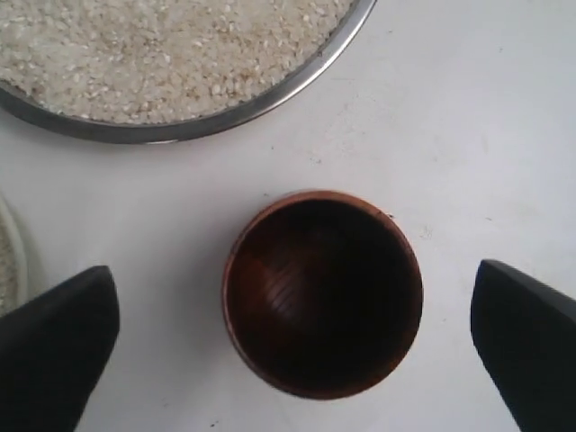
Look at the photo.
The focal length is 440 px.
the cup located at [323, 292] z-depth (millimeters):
212
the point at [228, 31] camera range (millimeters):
197
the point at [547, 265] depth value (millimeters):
225
